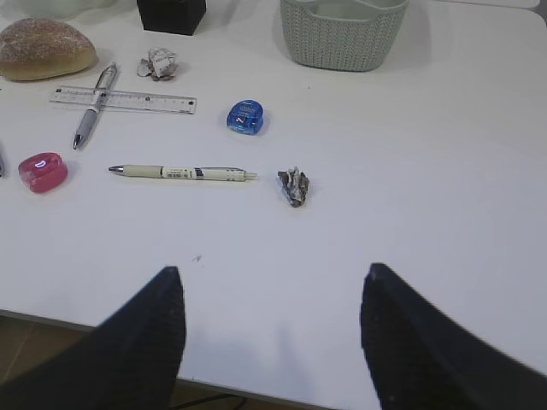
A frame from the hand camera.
need to line the fingers up with the blue sharpener, which way, left or right? Reply in plain English.
Answer:
The blue sharpener is positioned to the gripper's left.
How far is the blue sharpener in front of your fingers, counting only the direction they point? Round it. Reply in plain English.
Answer:
Measured along the approach axis, the fingertips are short of the blue sharpener by 35 cm.
